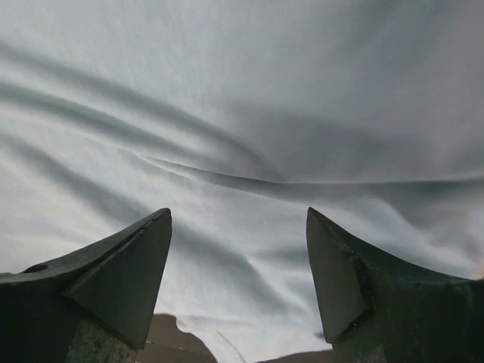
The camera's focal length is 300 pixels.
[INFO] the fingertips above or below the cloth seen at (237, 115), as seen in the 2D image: Below.
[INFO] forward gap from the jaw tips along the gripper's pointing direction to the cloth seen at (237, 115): 1.6 in.
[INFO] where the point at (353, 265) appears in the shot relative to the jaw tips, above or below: Below.
